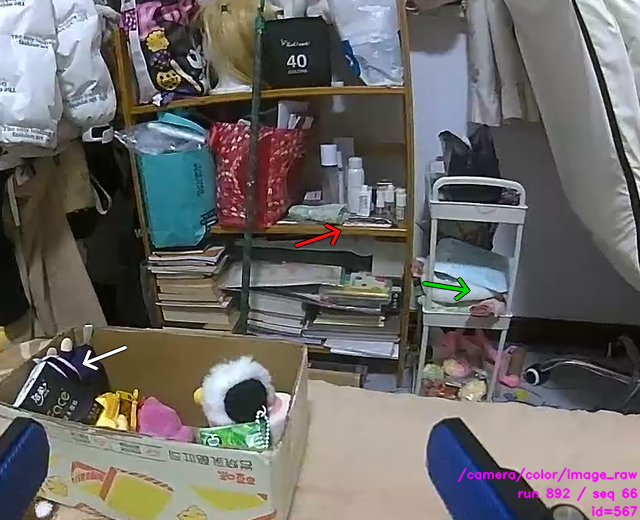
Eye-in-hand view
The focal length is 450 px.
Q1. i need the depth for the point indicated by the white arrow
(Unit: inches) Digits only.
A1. 14.8

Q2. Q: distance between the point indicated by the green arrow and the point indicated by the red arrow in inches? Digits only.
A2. 13.0

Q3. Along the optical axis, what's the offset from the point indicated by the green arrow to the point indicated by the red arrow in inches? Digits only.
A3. 5.7

